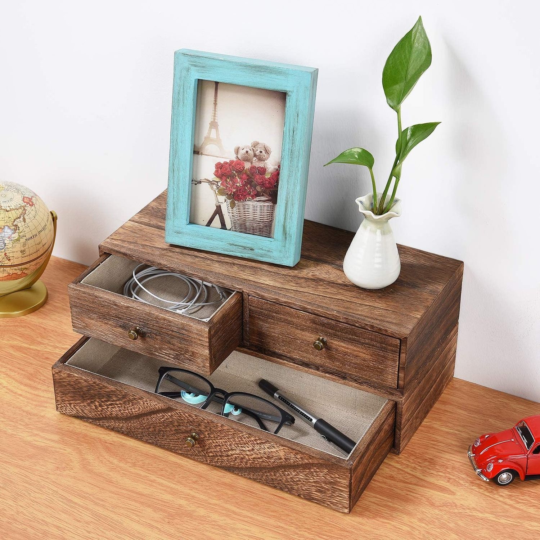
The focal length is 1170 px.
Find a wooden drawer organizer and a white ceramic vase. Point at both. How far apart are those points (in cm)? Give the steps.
Wooden drawer organizer: at (266, 344), depth: about 114.2 cm
White ceramic vase: at (373, 248), depth: about 109.2 cm
Offset in the image plane: about 13.6 cm
Depth offset = 114.2 - 109.2 = 5.0 cm
Distance = sqrt(offset in the image plane^2 + depth offset^2) = sqrt(13.6^2 + 5.0^2) = 14.5 cm
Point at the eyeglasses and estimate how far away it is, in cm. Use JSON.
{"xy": [219, 396], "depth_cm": 118.0}
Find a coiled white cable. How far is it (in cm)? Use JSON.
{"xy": [174, 306], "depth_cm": 120.1}
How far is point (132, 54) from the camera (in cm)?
124.1
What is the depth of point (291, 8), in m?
1.131
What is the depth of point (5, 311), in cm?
131.7
